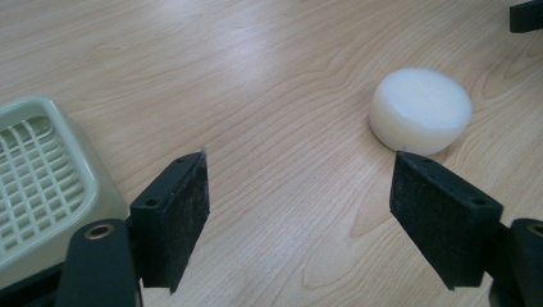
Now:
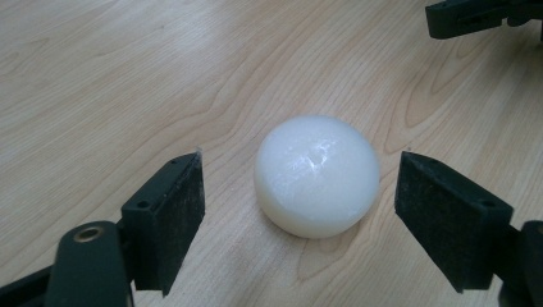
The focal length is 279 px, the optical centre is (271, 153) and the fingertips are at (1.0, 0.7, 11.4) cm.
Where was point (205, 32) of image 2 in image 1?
[317, 21]
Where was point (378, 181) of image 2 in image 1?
[471, 111]
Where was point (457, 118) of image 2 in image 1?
[528, 96]
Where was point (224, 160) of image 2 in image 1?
[340, 102]
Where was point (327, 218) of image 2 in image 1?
[434, 125]
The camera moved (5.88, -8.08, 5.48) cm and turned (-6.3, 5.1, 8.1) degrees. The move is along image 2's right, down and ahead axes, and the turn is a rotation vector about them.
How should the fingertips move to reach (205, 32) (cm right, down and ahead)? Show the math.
Match in image 1: (317, 21)
Lens distortion: small
Corrected for the turn = (317, 21) rotated by (6.3, -5.1, -8.1) degrees = (272, -21)
Parallax in x = 272 − 205 = 67 px
Pixels from centre = 272 − 271 = 1 px
Depth = (focal length × move right − pixels from centre × move ahead) / parallax = (279 × 5.88 − 1 × 5.48) / 67 = (1640.52 − 5.48) / 67 = 1635.04 / 67 = 24.4 cm
Right of the camera = (x − centre x) × depth / focal length = (205 − 271) × 24.4 / 279 = -5.8 cm
Down from the camera = (y − centre y) × depth / focal length = (32 − 153) × 24.4 / 279 = -10.6 cm
Offset = (right, down, depth) − fingertips = (-5.8, -10.6, 24.4) − (1.0, 0.7, 11.4) = (-6.8, -11.3, 13.0) cm
Between the fingers? no
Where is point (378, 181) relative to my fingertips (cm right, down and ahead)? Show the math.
Match in image 1: (471, 111)
Lens distortion: small
Corrected for the turn = (471, 111) rotated by (6.3, -5.1, -8.1) degrees = (431, 57)
Parallax in y = 57 − 181 = -124 px
Pixels from centre = 57 − 153 = -96 px
Depth = (focal length × move down − pixels from centre × move ahead) / parallax = (279 × (-8.08) − (-96) × 5.48) / (-124) = (-2254.32 − (-526.08)) / (-124) = -1728.24 / (-124) = 13.9 cm
Right of the camera = (x − centre x) × depth / focal length = (378 − 271) × 13.9 / 279 = 5.3 cm
Down from the camera = (y − centre y) × depth / focal length = (181 − 153) × 13.9 / 279 = 1.4 cm
Offset = (right, down, depth) − fingertips = (5.3, 1.4, 13.9) − (1.0, 0.7, 11.4) = (4.3, 0.7, 2.5) cm
Between the fingers? no
